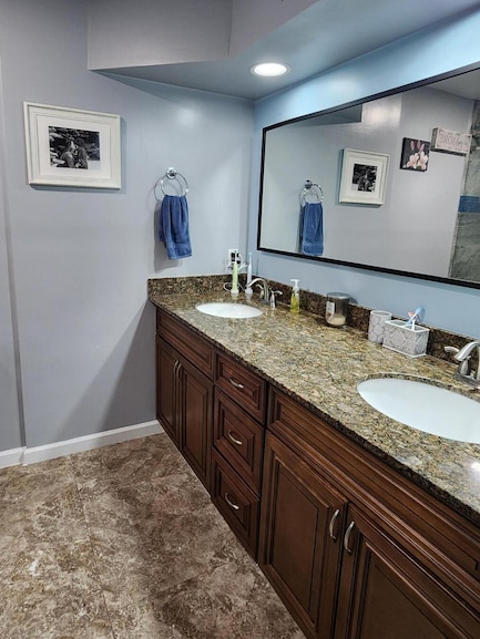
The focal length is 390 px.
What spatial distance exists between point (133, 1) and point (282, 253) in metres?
1.43

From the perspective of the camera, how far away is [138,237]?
2.15 m

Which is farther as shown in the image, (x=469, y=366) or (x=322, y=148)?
(x=322, y=148)

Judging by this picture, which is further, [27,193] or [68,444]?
[68,444]

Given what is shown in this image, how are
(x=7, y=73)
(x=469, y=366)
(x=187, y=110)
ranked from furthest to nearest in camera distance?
1. (x=187, y=110)
2. (x=7, y=73)
3. (x=469, y=366)

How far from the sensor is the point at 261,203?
2.36 metres

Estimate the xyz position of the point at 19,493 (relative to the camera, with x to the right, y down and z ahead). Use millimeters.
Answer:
(-1110, 860, 1935)

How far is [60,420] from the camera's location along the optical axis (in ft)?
7.18

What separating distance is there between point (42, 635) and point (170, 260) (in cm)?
172

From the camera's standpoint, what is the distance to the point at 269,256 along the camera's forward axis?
2357 millimetres

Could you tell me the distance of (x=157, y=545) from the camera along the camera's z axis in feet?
5.57

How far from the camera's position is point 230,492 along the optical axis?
170 centimetres

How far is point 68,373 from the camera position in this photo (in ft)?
7.03

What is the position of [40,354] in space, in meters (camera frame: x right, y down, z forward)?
(-1.08, 0.18, 2.03)

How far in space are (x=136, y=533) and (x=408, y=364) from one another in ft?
4.41

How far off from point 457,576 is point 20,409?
205cm

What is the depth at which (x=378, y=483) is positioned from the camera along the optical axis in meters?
0.98

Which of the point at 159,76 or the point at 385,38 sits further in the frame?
the point at 159,76

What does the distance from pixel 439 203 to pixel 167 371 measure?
5.14 feet

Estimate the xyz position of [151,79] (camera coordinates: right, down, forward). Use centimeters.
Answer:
(-47, -128, 193)

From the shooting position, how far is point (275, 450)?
135cm

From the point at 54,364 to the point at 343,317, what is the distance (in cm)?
154

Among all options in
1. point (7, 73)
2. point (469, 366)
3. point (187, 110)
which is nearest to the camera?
point (469, 366)
